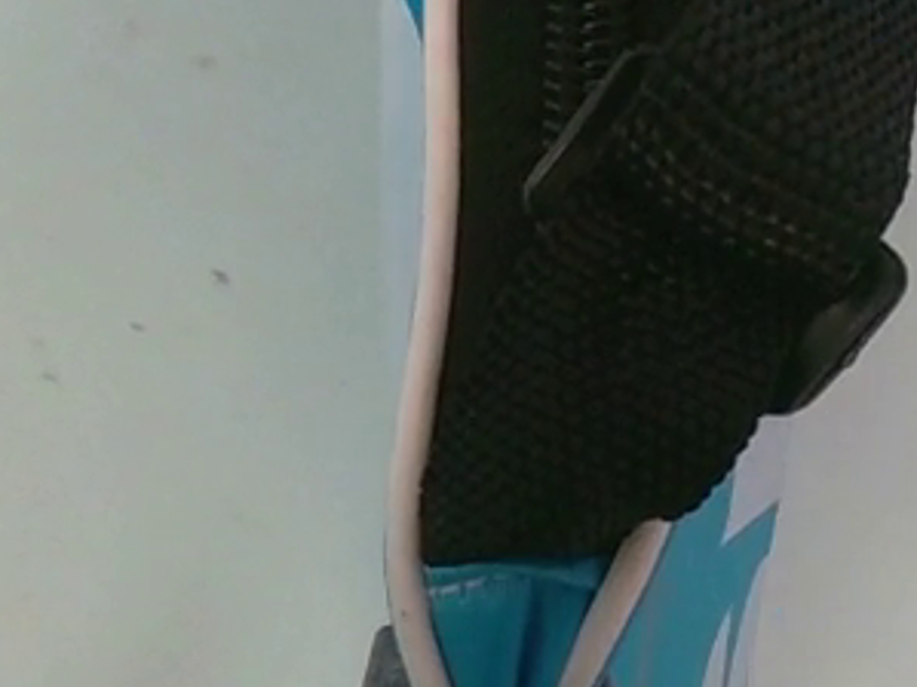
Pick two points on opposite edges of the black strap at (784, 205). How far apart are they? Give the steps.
True size ≈ 2.8 cm
Edge pixels: (605, 83), (899, 283)
Size in pixels = √((899 − 605)² + (283 − 83)²) = 356 px
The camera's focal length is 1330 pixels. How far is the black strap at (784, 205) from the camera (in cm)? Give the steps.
Depth = focal length × true size ÷ size in pixels = 1330 × 2.8 ÷ 356 = 10.5 cm
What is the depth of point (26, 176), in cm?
27.9
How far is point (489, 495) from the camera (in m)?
0.100
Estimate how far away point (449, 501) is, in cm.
10.0
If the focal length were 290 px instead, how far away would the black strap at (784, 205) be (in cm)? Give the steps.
Depth = focal length × true size ÷ size in pixels = 290 × 2.8 ÷ 356 = 2.3 cm
